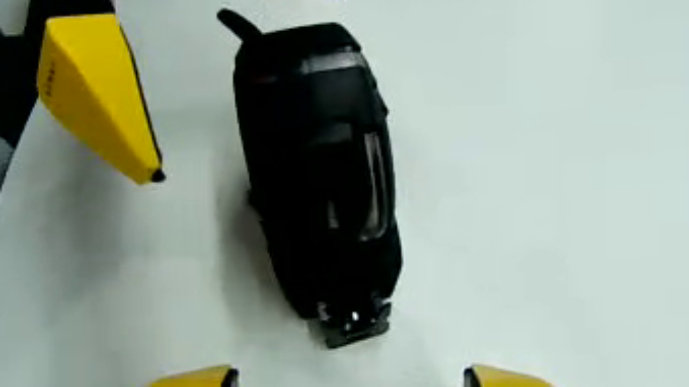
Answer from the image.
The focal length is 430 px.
From where the picture was taken, the tape measure is about one hundred twenty-six millimetres away.
The true width of the tape measure is forty-seven millimetres.
Physically, the tape measure is about one hundred thirteen millimetres in length.
